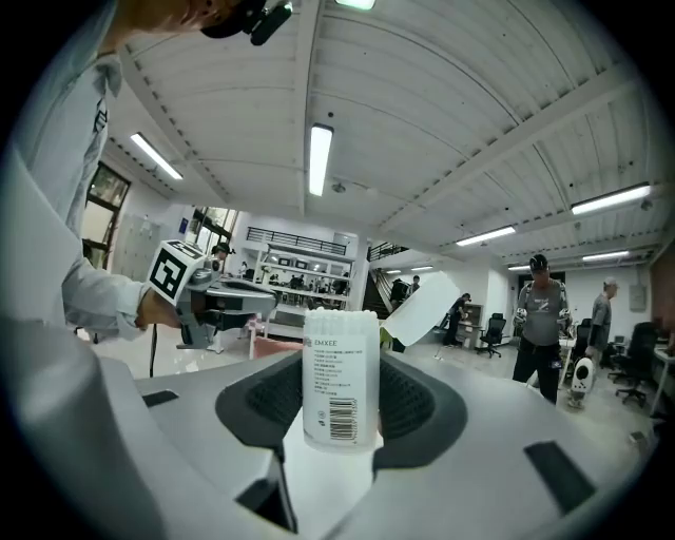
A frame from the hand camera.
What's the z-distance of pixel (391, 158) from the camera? 1.87 meters.
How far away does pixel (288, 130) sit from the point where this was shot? 1.60 meters.
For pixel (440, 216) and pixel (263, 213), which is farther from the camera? Pixel (263, 213).
